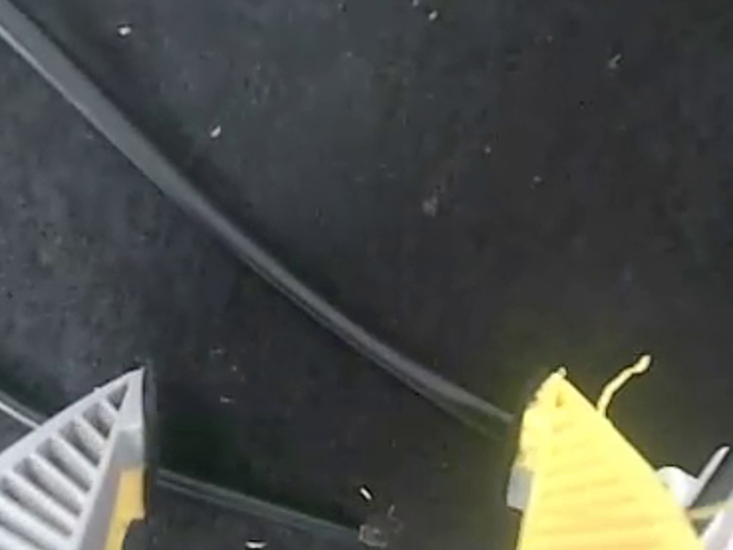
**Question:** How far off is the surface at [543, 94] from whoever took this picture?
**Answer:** The depth is 5.1 inches.

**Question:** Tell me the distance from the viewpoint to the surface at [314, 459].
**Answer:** It's about 5.1 inches away.

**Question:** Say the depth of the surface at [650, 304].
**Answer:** 5.4 inches, roughly.

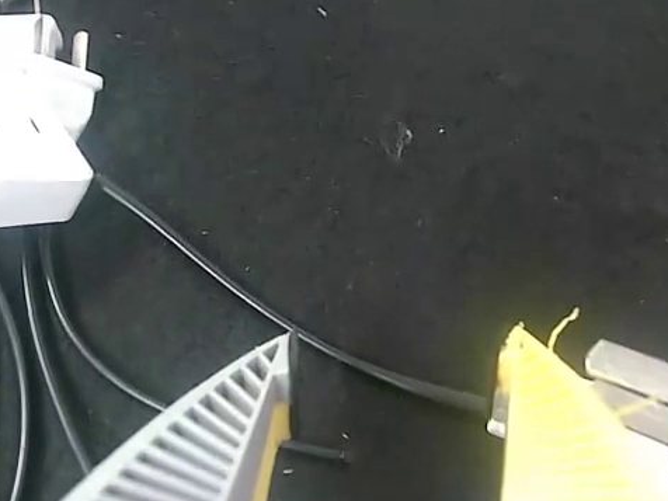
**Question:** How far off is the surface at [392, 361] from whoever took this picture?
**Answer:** The depth is 7.3 inches.

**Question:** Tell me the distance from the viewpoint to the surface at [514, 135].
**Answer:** It's about 8.9 inches away.

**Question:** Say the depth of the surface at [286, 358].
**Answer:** 4.6 inches, roughly.

